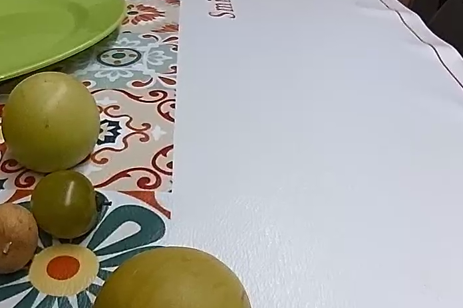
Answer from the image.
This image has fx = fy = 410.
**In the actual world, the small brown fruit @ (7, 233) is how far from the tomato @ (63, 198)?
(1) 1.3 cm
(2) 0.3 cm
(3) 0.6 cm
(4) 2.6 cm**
(4) 2.6 cm

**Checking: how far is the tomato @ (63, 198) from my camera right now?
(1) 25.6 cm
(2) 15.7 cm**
(2) 15.7 cm

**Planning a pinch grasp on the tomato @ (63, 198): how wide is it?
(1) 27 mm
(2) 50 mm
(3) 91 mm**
(1) 27 mm

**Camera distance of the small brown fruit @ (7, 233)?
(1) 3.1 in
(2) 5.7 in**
(2) 5.7 in

